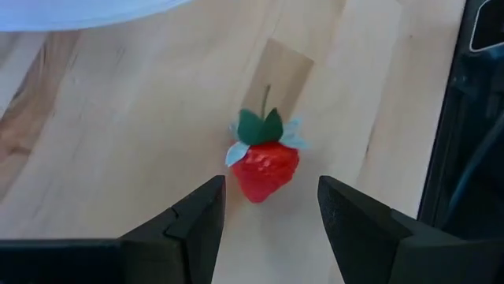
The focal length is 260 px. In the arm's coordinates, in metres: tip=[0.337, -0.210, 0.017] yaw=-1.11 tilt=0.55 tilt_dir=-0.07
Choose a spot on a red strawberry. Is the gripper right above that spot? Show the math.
Red strawberry: pixel (266, 167)
Where the gripper would land: (269, 187)
Gap right in the image ≈ -0.002 m
Gap up in the image ≈ 0.009 m
Image right, in the arm's axes = (cos(yaw), sin(yaw)) = (cos(-1.11), sin(-1.11)) = (0.445, -0.896)
Image up, in the arm's axes = (-sin(yaw), cos(yaw)) = (0.896, 0.445)
Move = gap right × image right + gap up × image up = -0.002 × (0.445, -0.896) + 0.009 × (0.896, 0.445) = (0.007, 0.006) m
Goal = tip + move = (0.337, -0.210) + (0.007, 0.006) = (0.344, -0.204) m
Distance to move = √(0.007² + 0.006²) = 0.009 m
Lined up (within 0.02 m)? 0.009 < 0.02, so yes
